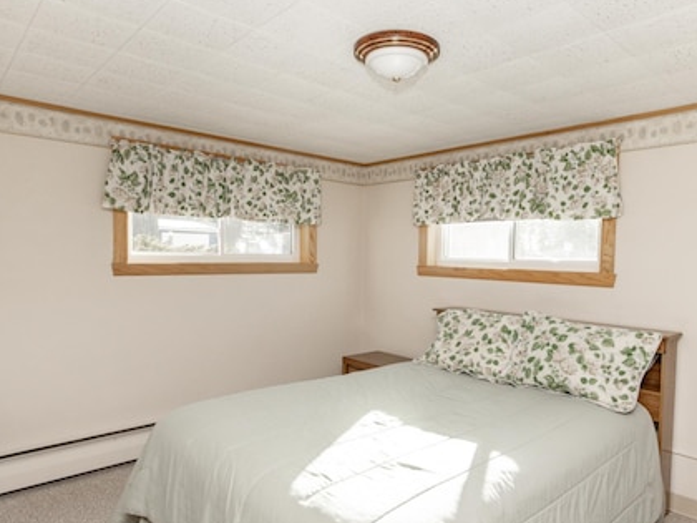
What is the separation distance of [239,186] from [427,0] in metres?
2.41

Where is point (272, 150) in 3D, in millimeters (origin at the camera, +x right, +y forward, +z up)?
(-574, 4021, 857)

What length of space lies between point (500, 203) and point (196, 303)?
2.25 meters

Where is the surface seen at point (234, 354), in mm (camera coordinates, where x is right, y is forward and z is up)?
(-845, 3871, -702)

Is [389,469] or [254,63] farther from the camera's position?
[254,63]

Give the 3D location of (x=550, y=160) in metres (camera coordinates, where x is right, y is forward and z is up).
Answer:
(1.30, 3.21, 0.65)

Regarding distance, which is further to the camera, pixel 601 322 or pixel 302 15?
pixel 601 322

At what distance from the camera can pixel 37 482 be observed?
306 centimetres

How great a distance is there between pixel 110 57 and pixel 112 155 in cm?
107

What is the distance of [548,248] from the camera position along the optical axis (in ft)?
11.1

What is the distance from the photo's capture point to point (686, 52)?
78.2 inches

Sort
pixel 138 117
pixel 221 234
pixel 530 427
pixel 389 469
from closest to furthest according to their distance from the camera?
1. pixel 389 469
2. pixel 530 427
3. pixel 138 117
4. pixel 221 234

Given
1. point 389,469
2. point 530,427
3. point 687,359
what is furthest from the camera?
point 687,359

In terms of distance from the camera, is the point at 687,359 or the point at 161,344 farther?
the point at 161,344

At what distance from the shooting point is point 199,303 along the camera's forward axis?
3696 millimetres

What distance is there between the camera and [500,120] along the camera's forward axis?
120 inches

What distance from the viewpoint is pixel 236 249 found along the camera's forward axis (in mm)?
3975

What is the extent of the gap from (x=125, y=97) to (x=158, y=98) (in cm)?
17

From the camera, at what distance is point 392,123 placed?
3201mm

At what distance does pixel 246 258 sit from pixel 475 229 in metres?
1.79

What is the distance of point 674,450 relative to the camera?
270 centimetres

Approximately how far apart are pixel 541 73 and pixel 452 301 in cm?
200

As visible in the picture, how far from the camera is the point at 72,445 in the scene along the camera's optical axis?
318 cm
